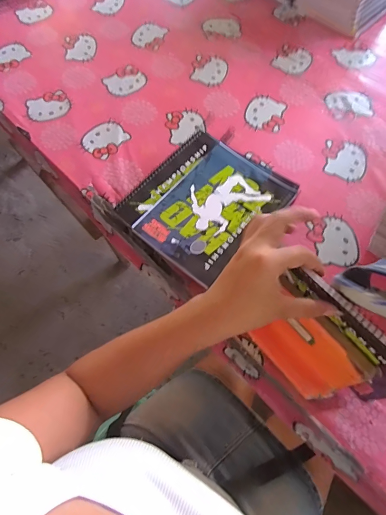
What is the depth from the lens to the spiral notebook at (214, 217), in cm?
51.1
